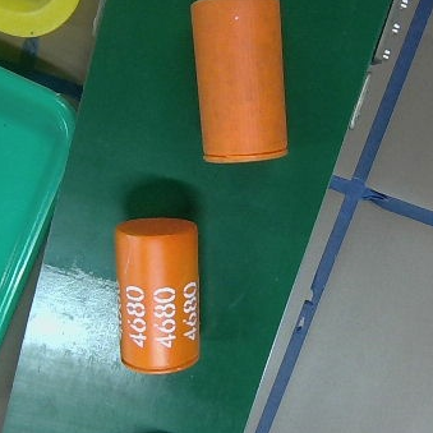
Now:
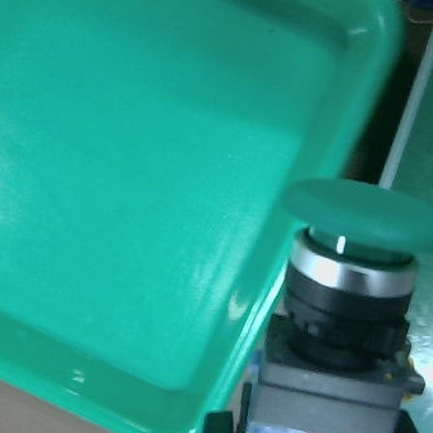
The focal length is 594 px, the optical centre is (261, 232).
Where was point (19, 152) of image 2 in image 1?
out of view
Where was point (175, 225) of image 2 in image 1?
out of view
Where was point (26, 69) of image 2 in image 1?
out of view
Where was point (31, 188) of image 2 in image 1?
out of view
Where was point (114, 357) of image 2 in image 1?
out of view
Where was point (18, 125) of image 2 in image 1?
out of view
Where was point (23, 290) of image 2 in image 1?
out of view
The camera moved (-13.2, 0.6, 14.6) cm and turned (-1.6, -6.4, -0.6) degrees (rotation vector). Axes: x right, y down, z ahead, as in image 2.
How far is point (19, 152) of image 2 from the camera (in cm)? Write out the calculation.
Match in image 1: out of view, so can't triangulate
Estimated depth ~ 29.6 cm
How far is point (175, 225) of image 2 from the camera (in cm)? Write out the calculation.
Match in image 1: out of view, so can't triangulate
Estimated depth ~ 29.9 cm
